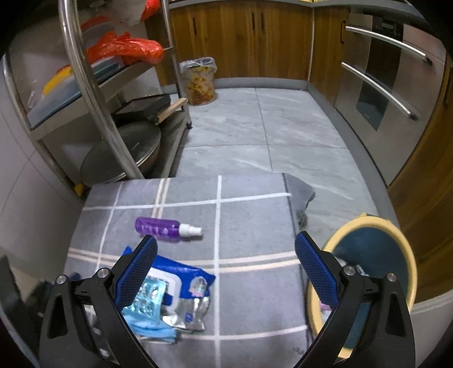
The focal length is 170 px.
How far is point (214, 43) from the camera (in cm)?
93.1
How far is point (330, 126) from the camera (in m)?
0.86
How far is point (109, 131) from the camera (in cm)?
28.4
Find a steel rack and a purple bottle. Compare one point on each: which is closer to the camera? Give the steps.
Steel rack: at (93, 93), depth ≈ 21.5 cm
Purple bottle: at (167, 227), depth ≈ 27.8 cm
Depths: 21.5 < 27.8
Answer: steel rack
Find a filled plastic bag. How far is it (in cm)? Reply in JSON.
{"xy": [200, 81], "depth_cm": 93.6}
